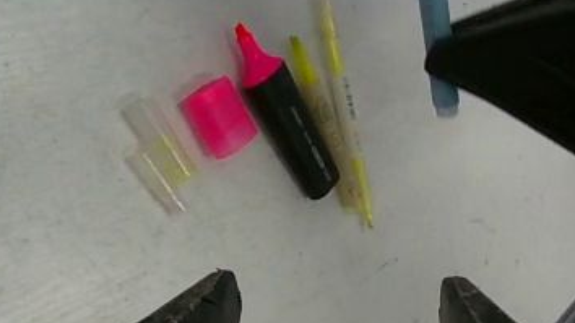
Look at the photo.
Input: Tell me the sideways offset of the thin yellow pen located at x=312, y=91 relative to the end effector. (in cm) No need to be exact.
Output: 2 to the left
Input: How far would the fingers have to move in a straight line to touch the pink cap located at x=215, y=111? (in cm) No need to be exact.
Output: 17
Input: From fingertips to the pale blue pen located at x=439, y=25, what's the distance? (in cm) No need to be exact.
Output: 14
